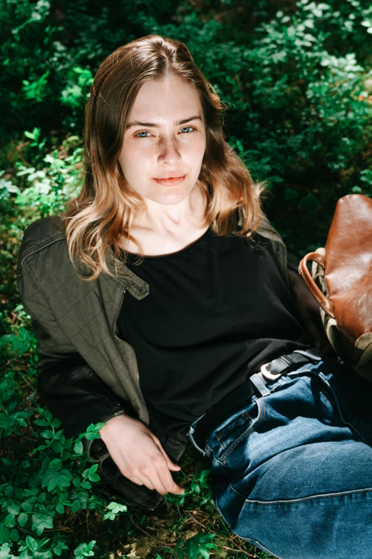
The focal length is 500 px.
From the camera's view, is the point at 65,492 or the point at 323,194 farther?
the point at 323,194

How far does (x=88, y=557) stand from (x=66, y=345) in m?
1.03

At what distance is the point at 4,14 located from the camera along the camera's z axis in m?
4.16

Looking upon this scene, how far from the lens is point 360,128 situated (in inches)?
145

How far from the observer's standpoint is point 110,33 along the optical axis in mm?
4266

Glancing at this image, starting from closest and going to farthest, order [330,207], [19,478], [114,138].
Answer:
1. [114,138]
2. [19,478]
3. [330,207]

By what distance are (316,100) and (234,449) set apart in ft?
9.26

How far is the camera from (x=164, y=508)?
2627 millimetres

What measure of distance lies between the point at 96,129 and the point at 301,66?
95.3 inches

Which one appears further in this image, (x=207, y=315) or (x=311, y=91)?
(x=311, y=91)

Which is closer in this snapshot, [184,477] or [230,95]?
[184,477]

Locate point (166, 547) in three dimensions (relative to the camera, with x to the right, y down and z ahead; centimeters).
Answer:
(-9, 120, 227)

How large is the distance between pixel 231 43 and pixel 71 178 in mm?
1780

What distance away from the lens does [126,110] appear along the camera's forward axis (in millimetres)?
2062

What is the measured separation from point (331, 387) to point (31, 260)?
1498 millimetres

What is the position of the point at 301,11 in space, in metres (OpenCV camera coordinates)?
(1.04, -2.42, 4.57)

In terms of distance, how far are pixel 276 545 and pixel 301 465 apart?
12.9 inches

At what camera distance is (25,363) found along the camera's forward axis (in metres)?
3.11

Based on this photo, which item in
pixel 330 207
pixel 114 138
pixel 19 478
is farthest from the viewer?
pixel 330 207

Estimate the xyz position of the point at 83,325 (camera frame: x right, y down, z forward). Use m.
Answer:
(-0.49, 0.22, 2.40)

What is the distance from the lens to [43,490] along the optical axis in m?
2.46

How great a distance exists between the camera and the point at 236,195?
8.52 ft

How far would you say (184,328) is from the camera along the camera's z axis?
235cm
